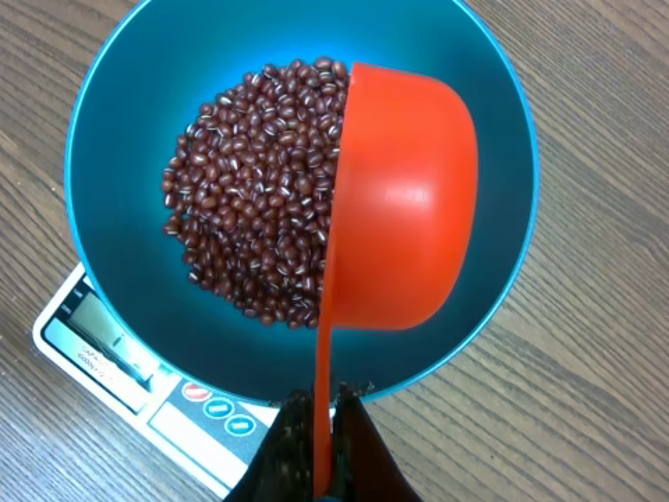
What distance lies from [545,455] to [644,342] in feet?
0.291

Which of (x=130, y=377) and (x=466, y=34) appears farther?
(x=130, y=377)

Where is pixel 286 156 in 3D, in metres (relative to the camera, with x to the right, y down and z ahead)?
(-0.021, -0.042, 0.202)

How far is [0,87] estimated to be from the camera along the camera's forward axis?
0.839ft

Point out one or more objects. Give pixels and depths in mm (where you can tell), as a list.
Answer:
- round blue bowl (114,154): 174 mm
- smooth orange scoop (400,209)

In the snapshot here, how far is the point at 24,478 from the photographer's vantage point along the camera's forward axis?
245mm

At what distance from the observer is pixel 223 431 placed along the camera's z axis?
0.234 metres

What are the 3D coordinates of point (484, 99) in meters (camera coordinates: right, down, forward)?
(0.058, -0.058, 0.174)

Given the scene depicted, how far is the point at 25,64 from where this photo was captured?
0.844ft

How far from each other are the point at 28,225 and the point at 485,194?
244 millimetres

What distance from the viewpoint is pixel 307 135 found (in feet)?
0.666

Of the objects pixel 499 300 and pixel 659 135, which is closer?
pixel 499 300

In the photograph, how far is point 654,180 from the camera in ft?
0.887

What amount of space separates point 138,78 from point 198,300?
0.093 meters

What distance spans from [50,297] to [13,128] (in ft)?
0.324

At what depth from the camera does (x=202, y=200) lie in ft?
0.661

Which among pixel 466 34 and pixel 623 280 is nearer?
pixel 466 34

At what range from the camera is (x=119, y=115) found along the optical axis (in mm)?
171
